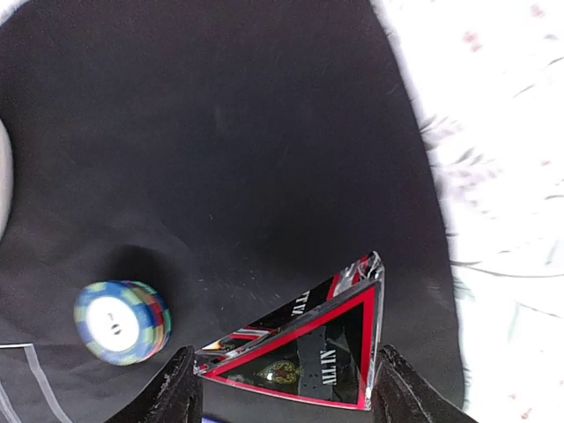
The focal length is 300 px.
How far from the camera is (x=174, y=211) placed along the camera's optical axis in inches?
5.14

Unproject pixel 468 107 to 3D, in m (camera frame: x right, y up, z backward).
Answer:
(0.100, 0.055, -0.135)

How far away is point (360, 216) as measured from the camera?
0.435ft

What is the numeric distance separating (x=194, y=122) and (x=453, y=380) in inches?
7.70

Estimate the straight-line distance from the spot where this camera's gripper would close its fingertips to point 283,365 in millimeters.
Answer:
18

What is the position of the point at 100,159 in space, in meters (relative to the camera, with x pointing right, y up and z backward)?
(-0.091, 0.025, -0.129)

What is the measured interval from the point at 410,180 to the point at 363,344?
0.283 feet

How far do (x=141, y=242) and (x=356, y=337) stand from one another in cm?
10.4

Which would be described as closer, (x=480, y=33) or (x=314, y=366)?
(x=314, y=366)

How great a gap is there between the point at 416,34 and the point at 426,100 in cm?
4.0

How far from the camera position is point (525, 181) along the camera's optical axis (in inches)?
5.33

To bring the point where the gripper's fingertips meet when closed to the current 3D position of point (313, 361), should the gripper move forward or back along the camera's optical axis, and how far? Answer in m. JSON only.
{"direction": "back", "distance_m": 0.017}

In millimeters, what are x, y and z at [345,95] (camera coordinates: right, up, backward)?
(29, 54, -132)

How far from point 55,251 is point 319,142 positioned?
149 mm

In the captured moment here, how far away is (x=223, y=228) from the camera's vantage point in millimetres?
131

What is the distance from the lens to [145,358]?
0.387ft

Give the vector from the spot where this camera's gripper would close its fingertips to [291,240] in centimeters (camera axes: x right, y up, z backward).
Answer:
(0.2, 3.9, -3.9)

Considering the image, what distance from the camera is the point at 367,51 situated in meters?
0.133

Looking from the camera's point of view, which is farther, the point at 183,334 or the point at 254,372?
the point at 183,334

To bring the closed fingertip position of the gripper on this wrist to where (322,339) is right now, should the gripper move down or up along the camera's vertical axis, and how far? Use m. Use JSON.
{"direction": "up", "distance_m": 0.017}

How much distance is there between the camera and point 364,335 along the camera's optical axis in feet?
0.243

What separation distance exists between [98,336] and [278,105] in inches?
5.39

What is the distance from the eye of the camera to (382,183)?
13.3 centimetres

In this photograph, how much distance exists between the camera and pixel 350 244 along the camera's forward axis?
13.2cm

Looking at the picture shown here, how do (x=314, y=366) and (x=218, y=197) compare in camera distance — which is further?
(x=218, y=197)
